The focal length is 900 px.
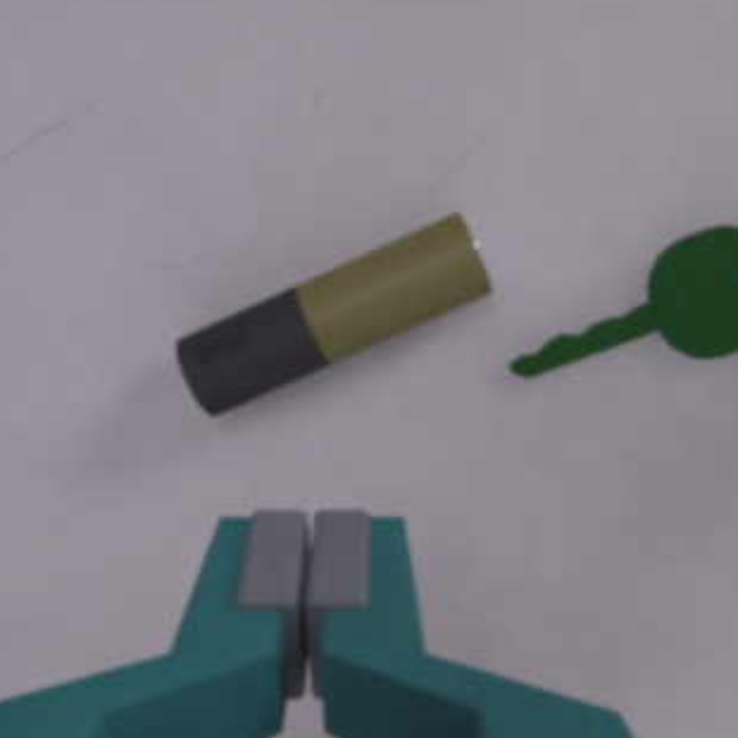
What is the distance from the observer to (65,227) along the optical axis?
0.20m

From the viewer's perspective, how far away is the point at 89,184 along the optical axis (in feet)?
0.64

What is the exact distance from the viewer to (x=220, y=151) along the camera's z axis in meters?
0.19

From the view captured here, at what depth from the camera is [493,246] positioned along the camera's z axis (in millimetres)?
195

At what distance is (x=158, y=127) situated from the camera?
191 millimetres

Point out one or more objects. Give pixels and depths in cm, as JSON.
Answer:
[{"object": "battery", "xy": [334, 315], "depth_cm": 18.0}, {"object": "key", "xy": [686, 303], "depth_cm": 19.3}]

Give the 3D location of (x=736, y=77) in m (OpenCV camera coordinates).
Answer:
(0.077, -0.061, 0.187)

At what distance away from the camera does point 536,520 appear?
0.21m

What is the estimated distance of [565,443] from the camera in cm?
20.3

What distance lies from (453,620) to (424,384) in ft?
0.19

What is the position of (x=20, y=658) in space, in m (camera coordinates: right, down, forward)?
(-0.084, 0.070, 0.215)

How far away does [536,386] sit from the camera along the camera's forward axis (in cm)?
20.0

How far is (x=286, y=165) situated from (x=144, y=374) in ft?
0.18
